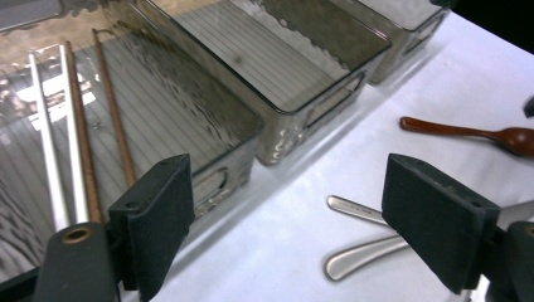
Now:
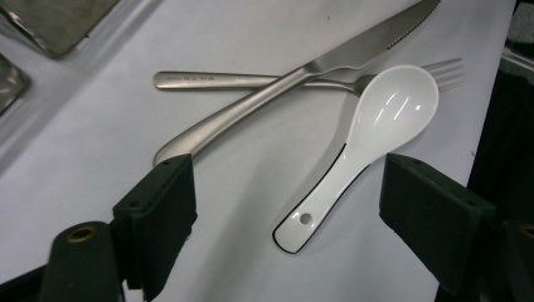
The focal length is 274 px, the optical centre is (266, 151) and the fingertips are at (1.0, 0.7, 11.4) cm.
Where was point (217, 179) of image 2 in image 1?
[366, 293]
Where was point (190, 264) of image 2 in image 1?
out of view
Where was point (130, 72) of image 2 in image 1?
[311, 188]
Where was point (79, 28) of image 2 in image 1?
[283, 148]
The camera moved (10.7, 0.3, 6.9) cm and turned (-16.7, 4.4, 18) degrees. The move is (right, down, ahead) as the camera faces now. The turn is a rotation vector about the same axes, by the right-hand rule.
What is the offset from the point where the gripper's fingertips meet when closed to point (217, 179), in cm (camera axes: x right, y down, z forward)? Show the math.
Same point in image 1: (366, 293)
Lens distortion: small
Corrected for the turn = (366, 293) rotated by (16.7, -4.4, -18) degrees = (359, 172)
Disparity in x = 359 - 217 = 142 px
Pixels from centre = 359 - 266 = 93 px
Depth = (focal length · move right - pixels from centre · move ahead) / disparity = (274 · 10.7 - 93 · 6.9) / 142 = (2931.8 - 641.7) / 142 = 2290.1 / 142 = 16.1 cm
Right of the camera = (x - centre x) · depth / focal length = (217 - 266) · 16.1 / 274 = -2.9 cm
Down from the camera = (y - centre y) · depth / focal length = (179 - 151) · 16.1 / 274 = 1.6 cm
Offset = (right, down, depth) - fingertips = (-2.9, 1.6, 16.1) - (1.0, 0.7, 11.4) = (-3.9, 0.9, 4.7) cm
Would closing now pinch that exact spot? no
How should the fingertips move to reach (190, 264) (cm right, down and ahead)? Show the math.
Same point in image 1: out of view, so can't triangulate
Estimated depth ≈ 14.3 cm
Right of the camera = (x - centre x) · depth / focal length = (190 - 266) · 14.3 / 274 = -4.0 cm
Down from the camera = (y - centre y) · depth / focal length = (264 - 151) · 14.3 / 274 = 5.9 cm
Offset = (right, down, depth) - fingertips = (-4.0, 5.9, 14.3) - (1.0, 0.7, 11.4) = (-5.0, 5.2, 2.9) cm
Would closing now pinch that exact spot? no
